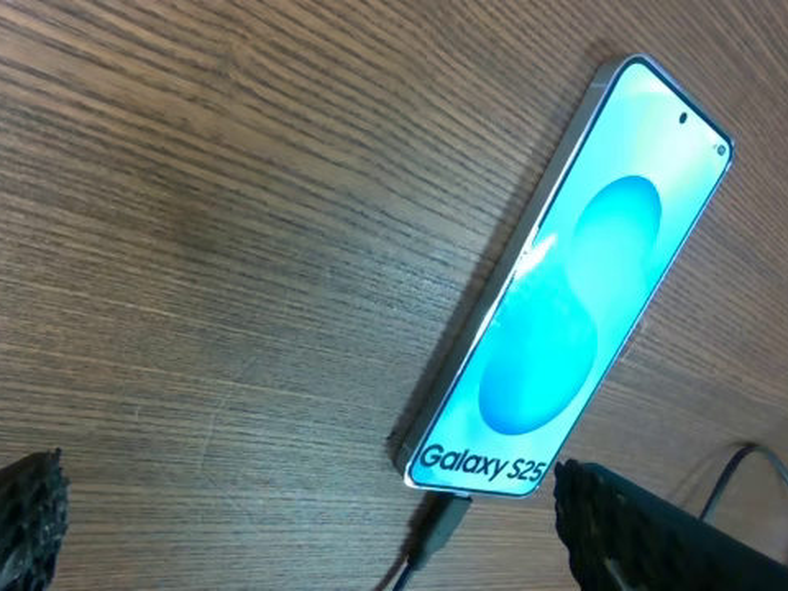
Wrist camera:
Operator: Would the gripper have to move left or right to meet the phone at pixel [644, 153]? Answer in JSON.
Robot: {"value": "right"}
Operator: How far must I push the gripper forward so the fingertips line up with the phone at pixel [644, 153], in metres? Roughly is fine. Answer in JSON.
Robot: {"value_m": 0.09}
